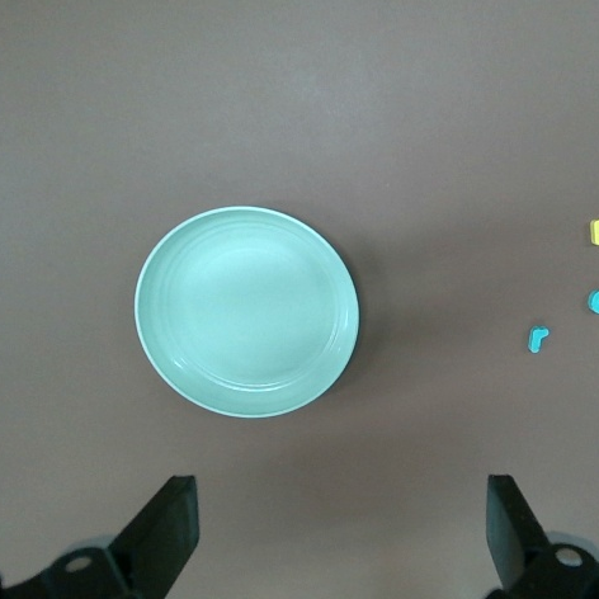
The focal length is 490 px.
Operator: is the green plate @ (x=248, y=307) right of the gripper? Return a boolean.
Robot: false
Operator: Will moving the gripper forward by 420mm undershoot the green plate @ (x=248, y=307) at the fingertips? Return a boolean.
Robot: false
